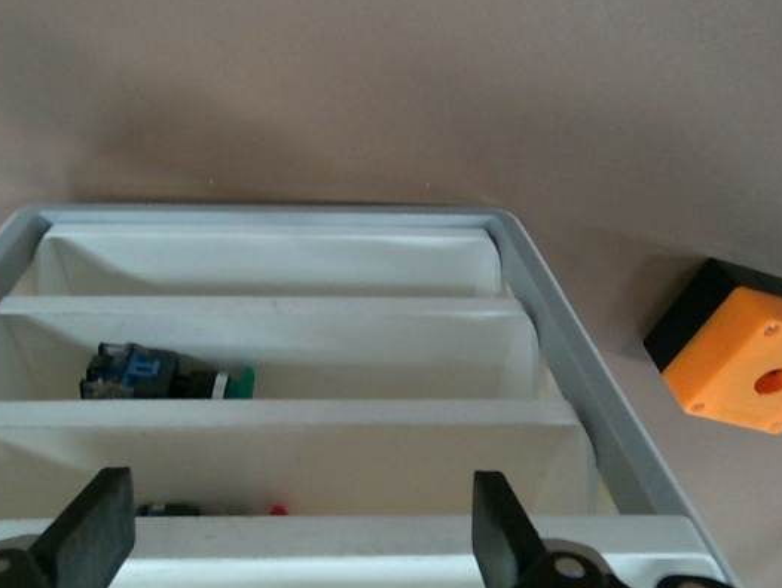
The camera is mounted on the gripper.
Prompt: I'd like the distance from the camera to the drawer at column 307, row 563. Roughly is fine. Reply in plain English.
Response: Roughly 16 centimetres.

